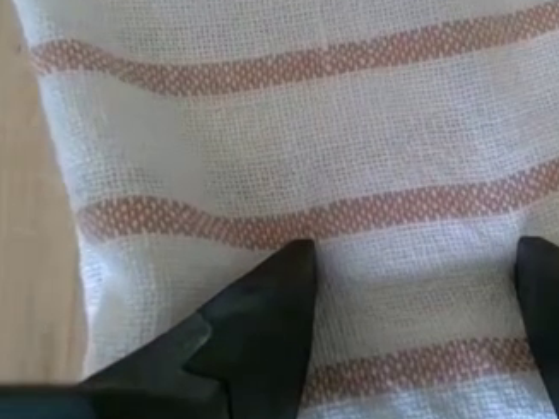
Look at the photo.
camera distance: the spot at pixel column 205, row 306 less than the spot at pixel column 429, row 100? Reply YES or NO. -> YES
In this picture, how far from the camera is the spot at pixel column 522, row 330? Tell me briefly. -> Its depth is about 10.2 cm.
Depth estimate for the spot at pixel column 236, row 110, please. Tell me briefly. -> I'd say 12.0 cm.
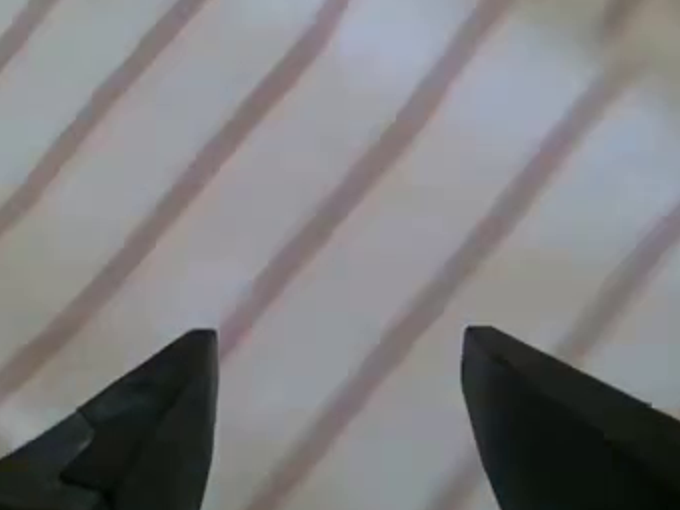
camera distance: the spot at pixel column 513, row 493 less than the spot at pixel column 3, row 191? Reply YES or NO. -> YES
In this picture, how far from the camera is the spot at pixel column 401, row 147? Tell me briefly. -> Its depth is about 16.8 cm.
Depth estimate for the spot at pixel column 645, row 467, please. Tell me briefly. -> I'd say 6.6 cm.
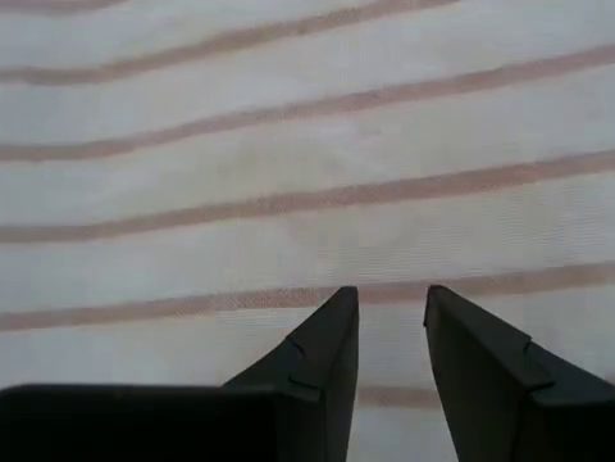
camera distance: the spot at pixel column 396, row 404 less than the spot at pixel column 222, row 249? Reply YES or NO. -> YES
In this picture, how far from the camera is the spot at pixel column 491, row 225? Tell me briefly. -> Its depth is about 12.3 cm.
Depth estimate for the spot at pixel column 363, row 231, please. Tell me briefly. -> I'd say 13.5 cm.
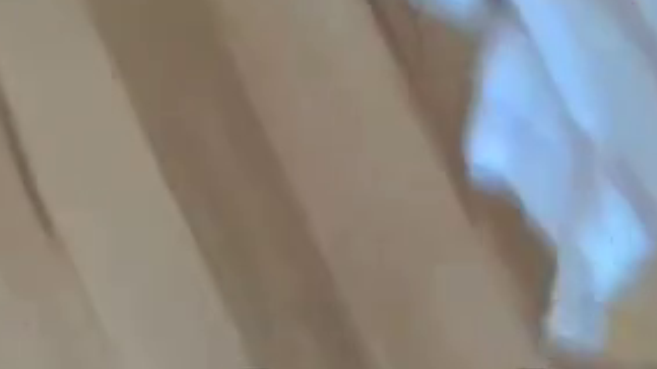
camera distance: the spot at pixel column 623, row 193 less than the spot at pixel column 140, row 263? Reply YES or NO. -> YES
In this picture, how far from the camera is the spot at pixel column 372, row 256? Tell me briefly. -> Its depth is about 27.3 cm.
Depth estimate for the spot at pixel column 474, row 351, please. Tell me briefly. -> I'd say 26.7 cm.
